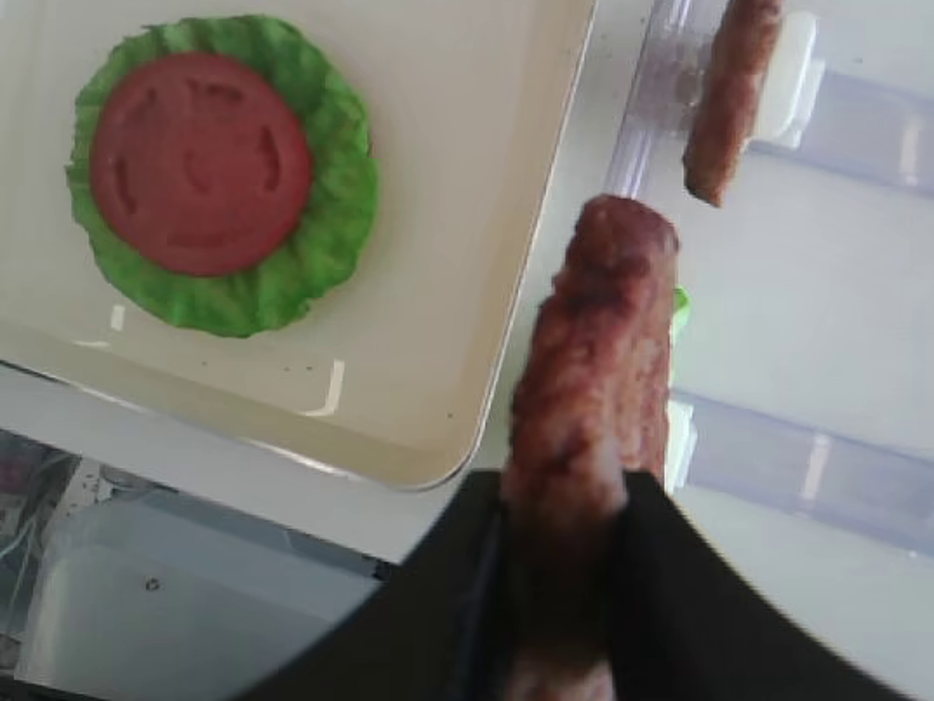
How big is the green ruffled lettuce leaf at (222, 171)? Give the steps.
True size ≈ 11.6 cm
Opposite edges: (222, 20), (222, 334)
Size in pixels = 334 - 20 = 314 px
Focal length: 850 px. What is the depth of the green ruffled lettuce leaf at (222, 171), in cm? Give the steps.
Depth = focal length * true size / size in pixels = 850 * 11.6 / 314 = 31.4 cm
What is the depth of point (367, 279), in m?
0.335
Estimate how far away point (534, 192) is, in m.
0.324
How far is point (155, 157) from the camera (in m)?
0.312
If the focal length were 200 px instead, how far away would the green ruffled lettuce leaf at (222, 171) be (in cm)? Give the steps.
Depth = focal length * true size / size in pixels = 200 * 11.6 / 314 = 7.4 cm
